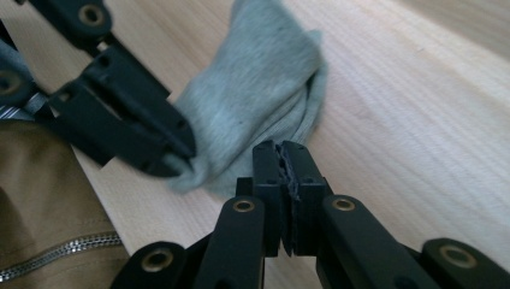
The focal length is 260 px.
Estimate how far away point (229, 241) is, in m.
0.048
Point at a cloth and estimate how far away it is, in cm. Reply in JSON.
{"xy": [250, 101], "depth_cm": 8.6}
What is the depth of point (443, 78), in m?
0.109
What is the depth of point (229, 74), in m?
0.089
